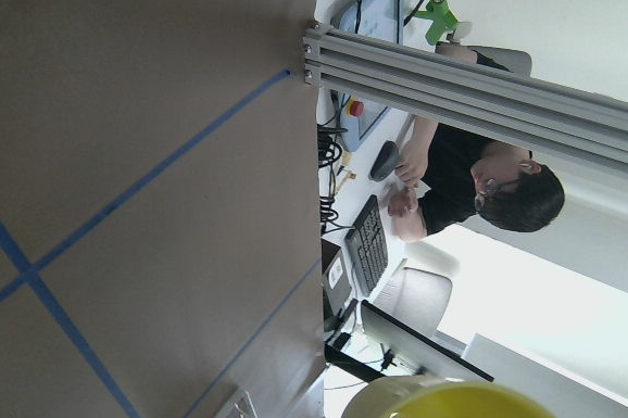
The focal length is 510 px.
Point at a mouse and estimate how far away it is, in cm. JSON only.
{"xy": [388, 156], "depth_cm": 122.4}
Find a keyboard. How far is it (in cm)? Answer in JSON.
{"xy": [366, 244], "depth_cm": 137.7}
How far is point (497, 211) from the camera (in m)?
1.405
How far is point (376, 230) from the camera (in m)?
1.404
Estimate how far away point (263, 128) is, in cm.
58.2
